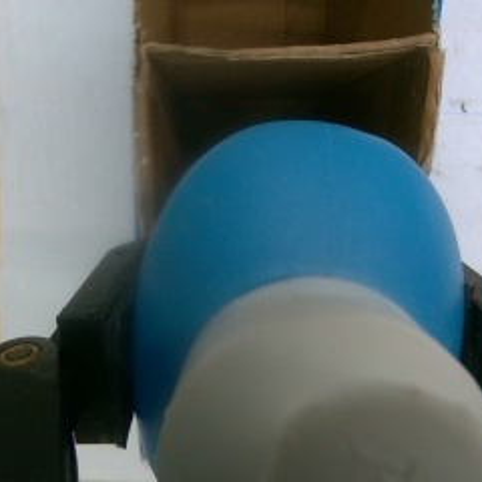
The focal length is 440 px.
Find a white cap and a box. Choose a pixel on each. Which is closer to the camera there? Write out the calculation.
White cap: at (326, 420), depth ≈ 4.6 cm
Box: at (248, 63), depth ≈ 15.2 cm
Compare the depths: 4.6 < 15.2
Answer: white cap
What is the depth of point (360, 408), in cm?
4.7
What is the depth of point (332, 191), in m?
0.07
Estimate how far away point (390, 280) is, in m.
0.07
